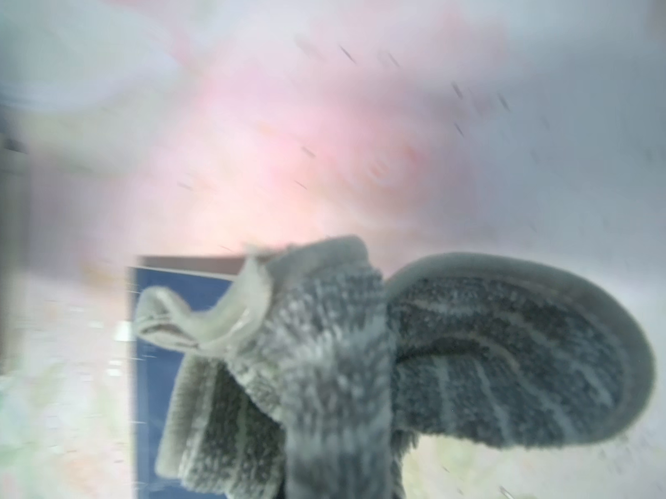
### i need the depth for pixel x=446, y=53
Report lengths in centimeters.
Approximately 17.0 cm

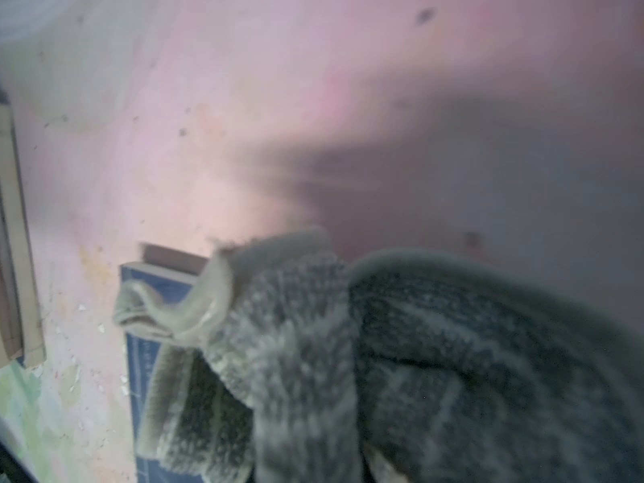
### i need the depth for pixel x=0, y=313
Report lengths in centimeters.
Approximately 17.1 cm

